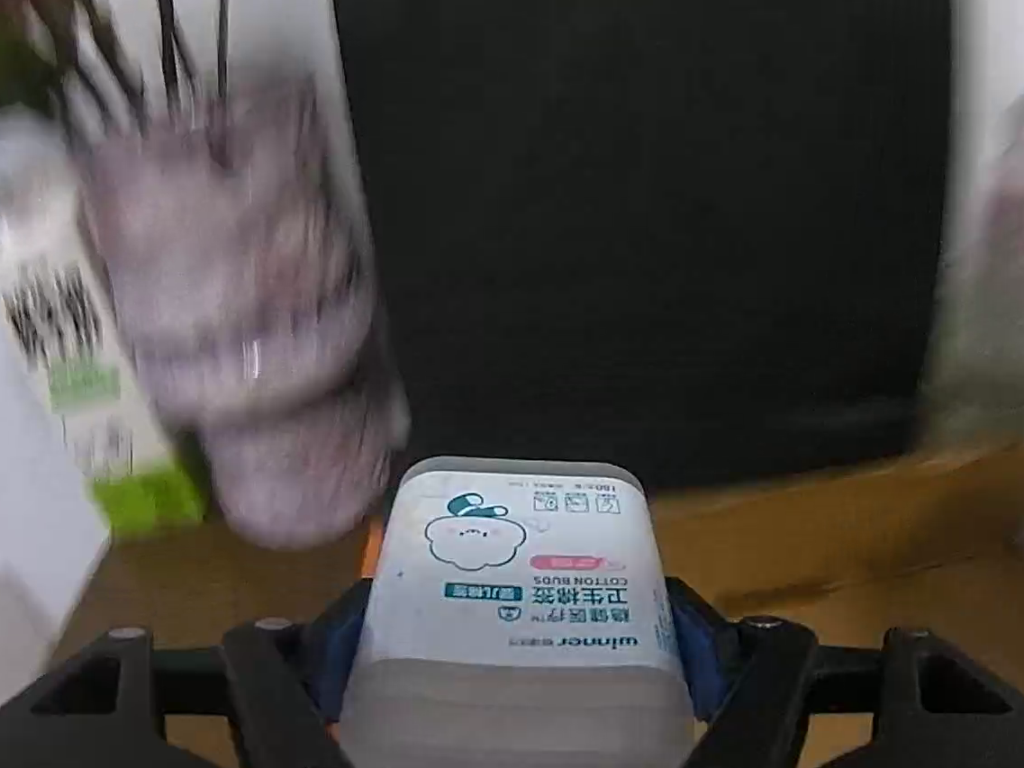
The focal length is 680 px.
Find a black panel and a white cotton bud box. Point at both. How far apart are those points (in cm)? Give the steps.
Black panel: pixel (645, 139), depth ≈ 23.5 cm
White cotton bud box: pixel (519, 571), depth ≈ 12.5 cm
Offset across the image ≈ 14.4 cm
Depth offset = 23.5 − 12.5 = 11.0 cm
Distance = √(offset across the image² + depth offset²) = √(14.4² + 11.0²) = 18.1 cm
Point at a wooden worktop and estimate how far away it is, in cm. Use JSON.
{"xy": [843, 535], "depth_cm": 26.4}
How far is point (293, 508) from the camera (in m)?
0.343
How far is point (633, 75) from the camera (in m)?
0.222
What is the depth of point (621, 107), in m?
0.229
